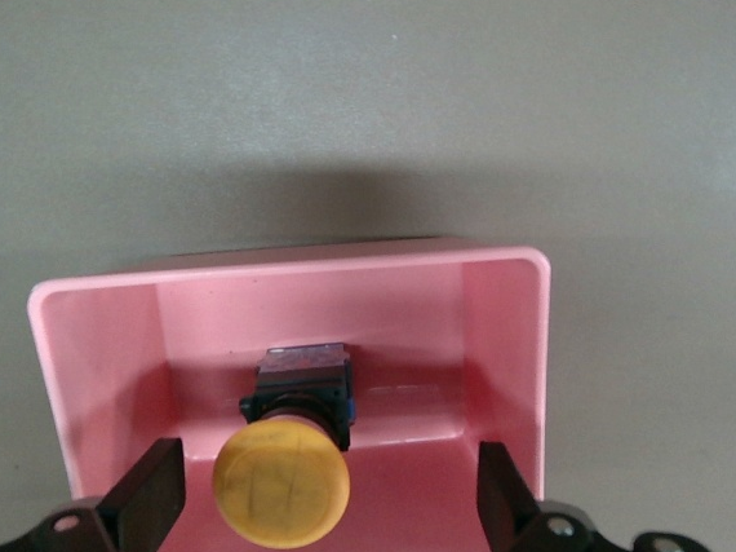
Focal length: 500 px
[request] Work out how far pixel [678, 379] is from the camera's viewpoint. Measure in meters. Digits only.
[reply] 0.227
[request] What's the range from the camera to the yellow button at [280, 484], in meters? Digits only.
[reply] 0.133
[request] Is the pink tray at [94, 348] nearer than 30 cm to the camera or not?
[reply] yep
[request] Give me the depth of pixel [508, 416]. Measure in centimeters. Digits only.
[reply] 17.4
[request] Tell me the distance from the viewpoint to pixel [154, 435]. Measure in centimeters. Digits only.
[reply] 19.0
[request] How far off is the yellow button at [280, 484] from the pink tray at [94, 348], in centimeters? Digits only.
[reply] 7.2
